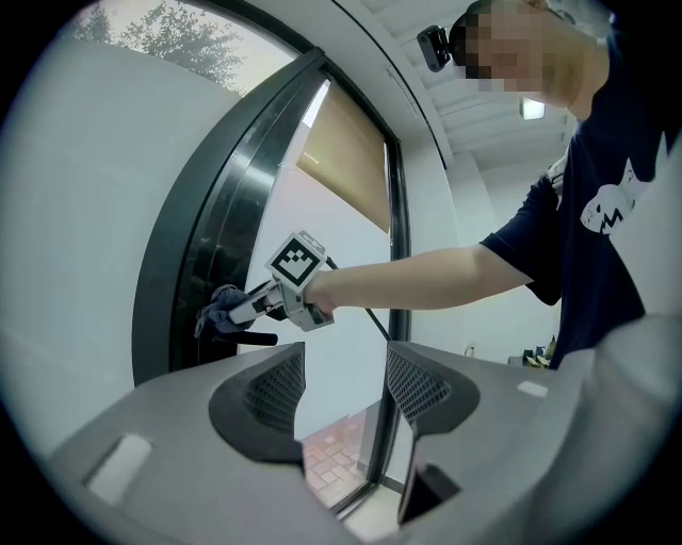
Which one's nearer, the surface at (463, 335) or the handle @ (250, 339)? Closer: the handle @ (250, 339)
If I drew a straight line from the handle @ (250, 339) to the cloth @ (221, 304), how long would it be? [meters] It's about 0.078 meters.
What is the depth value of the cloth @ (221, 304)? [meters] About 0.225 meters.
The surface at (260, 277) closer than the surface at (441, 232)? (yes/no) yes
